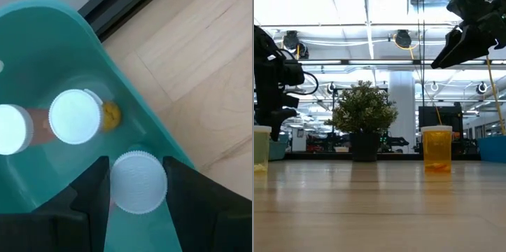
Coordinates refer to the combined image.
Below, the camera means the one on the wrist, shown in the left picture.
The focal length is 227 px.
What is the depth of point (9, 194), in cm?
17.7
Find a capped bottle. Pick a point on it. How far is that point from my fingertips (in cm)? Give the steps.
Where the fingertips would meet: pixel (138, 167), depth ~ 11.0 cm
Capped bottle: pixel (136, 183), depth ~ 9.9 cm
Ahead = object depth - fingertip depth = 9.9 - 11.0 = -1.1 cm
Right of the fingertips ~ -0.2 cm
Down from the fingertips ~ 0.5 cm
Distance = sqrt(ahead**2 + right**2 + down**2) = sqrt((-1.1)**2 + (-0.2)**2 + 0.5**2) = 1.2 cm
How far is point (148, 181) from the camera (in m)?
0.098
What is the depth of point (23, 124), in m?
0.110
